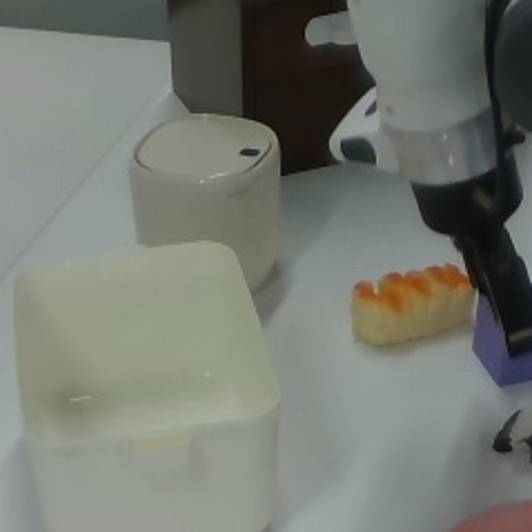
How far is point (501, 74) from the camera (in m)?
0.801
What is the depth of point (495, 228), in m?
0.958
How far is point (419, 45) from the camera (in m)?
0.852
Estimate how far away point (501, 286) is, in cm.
95.1
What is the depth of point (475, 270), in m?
0.992
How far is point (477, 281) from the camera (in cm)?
99.2
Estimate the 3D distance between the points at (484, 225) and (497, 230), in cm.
1.2
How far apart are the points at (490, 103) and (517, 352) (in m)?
0.208
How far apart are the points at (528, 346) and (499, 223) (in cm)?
10.5
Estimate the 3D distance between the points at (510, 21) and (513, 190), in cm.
17.9
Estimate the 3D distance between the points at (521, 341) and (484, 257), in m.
0.078
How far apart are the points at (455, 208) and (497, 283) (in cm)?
6.1
